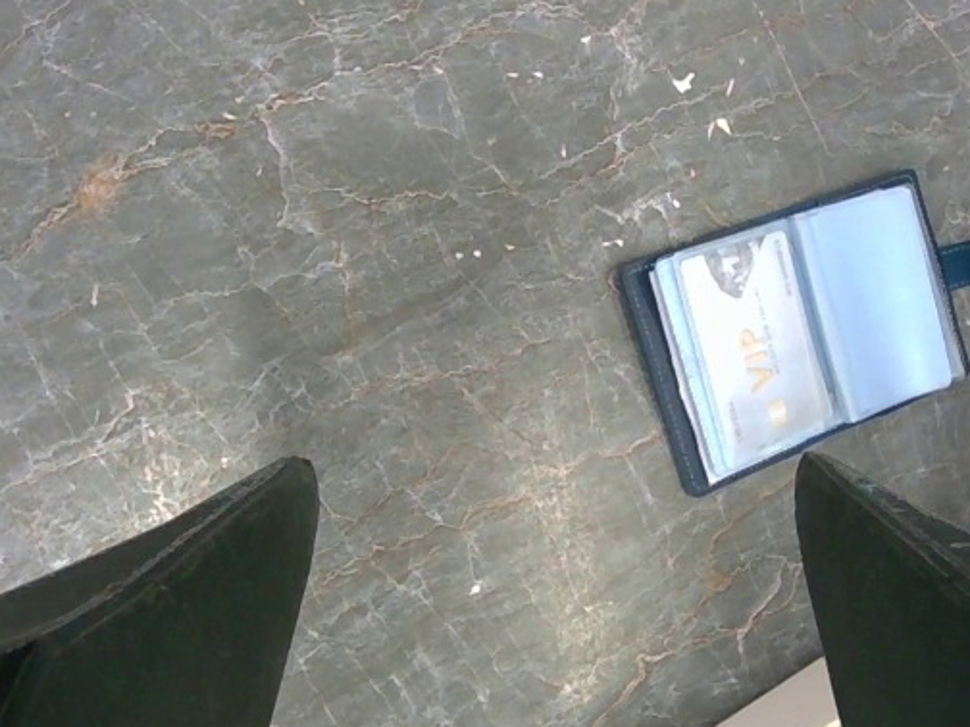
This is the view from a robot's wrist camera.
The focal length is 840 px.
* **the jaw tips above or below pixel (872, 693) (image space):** above
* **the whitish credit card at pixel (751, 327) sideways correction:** 8.3 cm to the right
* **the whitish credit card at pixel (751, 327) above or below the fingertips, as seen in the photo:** above
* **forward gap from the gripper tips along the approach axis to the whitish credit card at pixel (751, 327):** 15.8 cm
